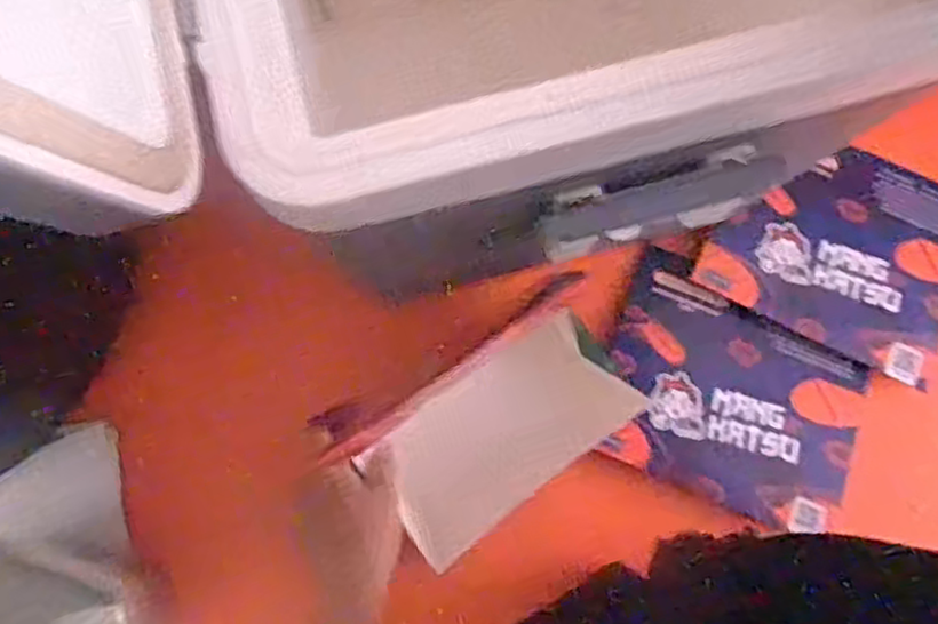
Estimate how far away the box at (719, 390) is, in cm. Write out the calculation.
Endpoints: (607, 340), (854, 449)
Actual size ≈ 19.1 cm
Size in pixels = √((854 - 607)² + (449 - 340)²) = 270 px
Focal length ≈ 790 px
Distance = focal length × actual size / size in pixels = 790 × 19.1 / 270 = 55.9 cm
